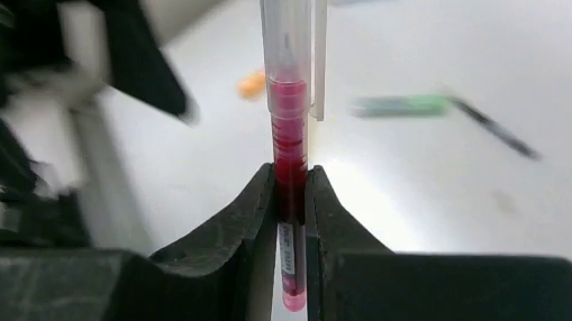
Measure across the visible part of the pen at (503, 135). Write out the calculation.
True size ≈ 12.2 cm
Opposite edges: (452, 98), (536, 159)
Size in the image = √((536 - 452)² + (159 - 98)²) = 104 px
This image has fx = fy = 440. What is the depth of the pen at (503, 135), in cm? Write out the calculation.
Depth = focal length × true size / size in the image = 440 × 12.2 / 104 = 51.6 cm
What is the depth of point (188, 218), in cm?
60.1
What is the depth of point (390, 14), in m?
0.657
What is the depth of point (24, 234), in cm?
51.8
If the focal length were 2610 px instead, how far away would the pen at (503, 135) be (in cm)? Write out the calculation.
Depth = focal length × true size / size in the image = 2610 × 12.2 / 104 = 306.2 cm
